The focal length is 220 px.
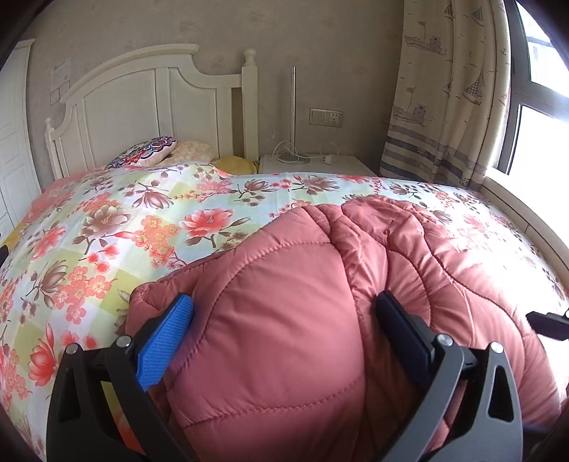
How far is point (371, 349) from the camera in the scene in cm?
8.6

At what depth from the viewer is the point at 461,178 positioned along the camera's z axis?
52.7cm

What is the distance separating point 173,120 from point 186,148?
0.704ft

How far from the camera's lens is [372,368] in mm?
81

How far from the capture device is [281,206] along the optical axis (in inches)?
13.96

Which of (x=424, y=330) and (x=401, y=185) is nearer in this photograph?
(x=424, y=330)

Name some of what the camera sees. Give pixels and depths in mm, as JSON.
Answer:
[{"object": "curtain", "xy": [445, 107], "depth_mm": 556}, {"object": "floral bed cover", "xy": [125, 231], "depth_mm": 237}, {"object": "white nightstand", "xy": [313, 165], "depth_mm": 941}, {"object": "white headboard", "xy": [142, 107], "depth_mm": 816}, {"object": "puffy pink quilted jacket", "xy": [320, 320], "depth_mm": 89}]

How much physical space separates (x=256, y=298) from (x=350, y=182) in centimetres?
41.0

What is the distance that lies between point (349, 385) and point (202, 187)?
400mm

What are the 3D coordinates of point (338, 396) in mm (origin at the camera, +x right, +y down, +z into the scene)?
(23, 68, 72)

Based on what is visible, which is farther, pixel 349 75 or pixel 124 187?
pixel 349 75

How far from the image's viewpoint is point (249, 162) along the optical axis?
0.98 meters

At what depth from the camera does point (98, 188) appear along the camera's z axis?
11.82 inches

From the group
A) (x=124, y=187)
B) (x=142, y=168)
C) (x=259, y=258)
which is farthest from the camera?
(x=142, y=168)

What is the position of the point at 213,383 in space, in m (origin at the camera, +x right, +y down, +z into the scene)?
(-0.028, 0.060, 0.071)

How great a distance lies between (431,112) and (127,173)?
3.455 ft

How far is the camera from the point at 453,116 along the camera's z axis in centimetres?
52.2

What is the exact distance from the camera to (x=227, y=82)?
2.698 ft
